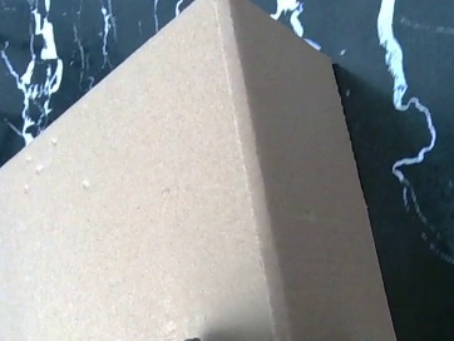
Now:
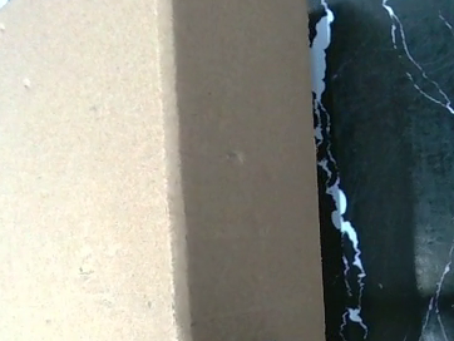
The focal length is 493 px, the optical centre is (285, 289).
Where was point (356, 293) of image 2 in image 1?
out of view
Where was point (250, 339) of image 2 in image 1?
moved
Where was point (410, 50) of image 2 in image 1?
[423, 212]
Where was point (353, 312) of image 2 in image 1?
out of view
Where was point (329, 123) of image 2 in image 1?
hidden
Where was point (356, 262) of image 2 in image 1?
out of view
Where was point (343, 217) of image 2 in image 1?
out of view
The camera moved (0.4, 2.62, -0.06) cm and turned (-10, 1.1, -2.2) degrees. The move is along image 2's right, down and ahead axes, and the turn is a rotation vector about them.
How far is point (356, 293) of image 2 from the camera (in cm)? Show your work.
Match in image 1: out of view, so can't triangulate
Depth by eye ≈ 18.8 cm
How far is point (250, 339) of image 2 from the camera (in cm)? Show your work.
Match in image 1: it moved, so can't triangulate
Depth by eye ≈ 14.3 cm
